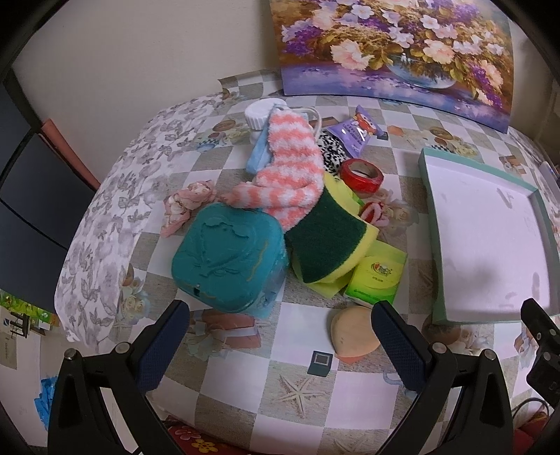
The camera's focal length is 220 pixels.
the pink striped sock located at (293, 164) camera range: 19cm.
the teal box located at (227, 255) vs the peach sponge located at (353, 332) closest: The teal box.
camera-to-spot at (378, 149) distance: 28cm.
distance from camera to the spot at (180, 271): 15cm.
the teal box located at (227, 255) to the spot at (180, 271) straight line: 4cm.
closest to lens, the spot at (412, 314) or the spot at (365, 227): The spot at (365, 227).
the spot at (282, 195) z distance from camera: 16cm.
